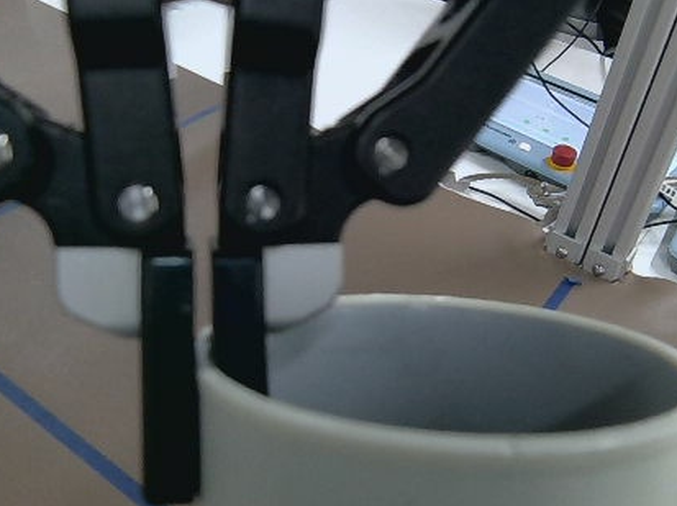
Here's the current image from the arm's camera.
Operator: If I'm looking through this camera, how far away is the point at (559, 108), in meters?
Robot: Around 1.022 meters.
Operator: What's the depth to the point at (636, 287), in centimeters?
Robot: The depth is 61.4 centimeters.
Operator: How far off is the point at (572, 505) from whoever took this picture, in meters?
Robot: I'd estimate 0.100 meters.
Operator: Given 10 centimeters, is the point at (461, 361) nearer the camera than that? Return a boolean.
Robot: False
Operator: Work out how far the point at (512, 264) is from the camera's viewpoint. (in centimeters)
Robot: 62.4 centimeters from the camera.
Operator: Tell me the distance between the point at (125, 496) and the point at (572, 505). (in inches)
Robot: Roughly 14.8 inches in a straight line.
